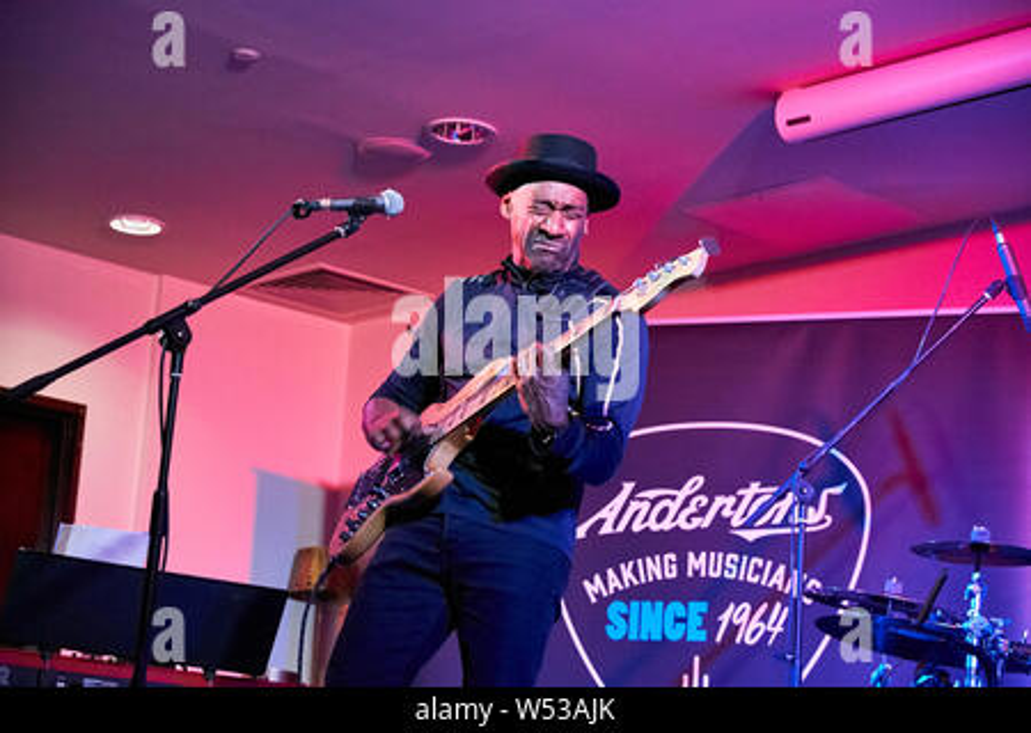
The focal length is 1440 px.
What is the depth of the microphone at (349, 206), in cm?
329.5
